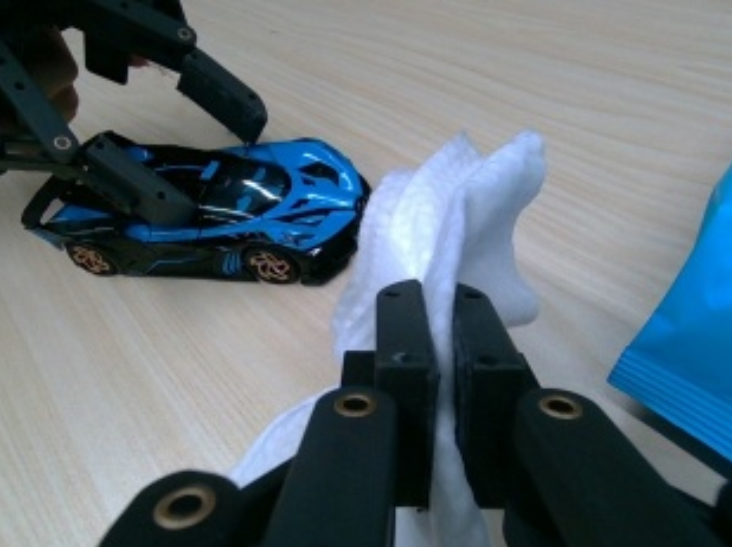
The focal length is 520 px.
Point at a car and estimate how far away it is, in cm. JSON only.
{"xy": [278, 195], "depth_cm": 21.4}
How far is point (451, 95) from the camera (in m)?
0.281
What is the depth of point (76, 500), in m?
0.165
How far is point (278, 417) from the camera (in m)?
0.170
